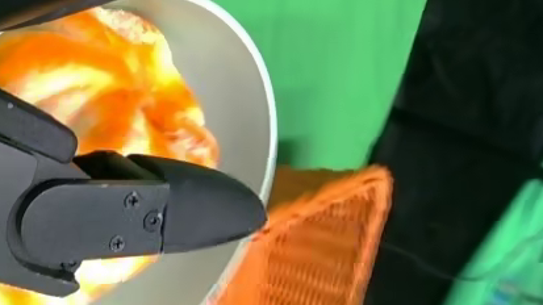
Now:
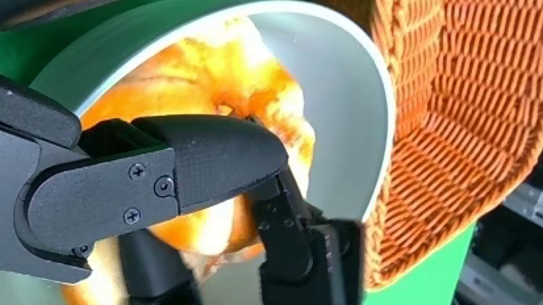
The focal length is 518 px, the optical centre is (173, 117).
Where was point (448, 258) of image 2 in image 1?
out of view
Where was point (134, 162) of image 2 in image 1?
moved
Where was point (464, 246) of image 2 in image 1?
out of view
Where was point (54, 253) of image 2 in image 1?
on the gripper
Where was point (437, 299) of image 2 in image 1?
out of view
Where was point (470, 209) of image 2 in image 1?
out of view
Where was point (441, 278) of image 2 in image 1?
out of view
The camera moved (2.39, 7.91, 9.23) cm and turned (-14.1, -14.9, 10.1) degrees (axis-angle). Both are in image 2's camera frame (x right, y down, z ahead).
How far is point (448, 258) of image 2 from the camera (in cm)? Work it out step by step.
Match in image 1: out of view, so can't triangulate
Depth by eye ≈ 62.3 cm
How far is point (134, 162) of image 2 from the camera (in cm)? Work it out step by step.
Match in image 1: it moved, so can't triangulate
Depth by eye ≈ 10.6 cm
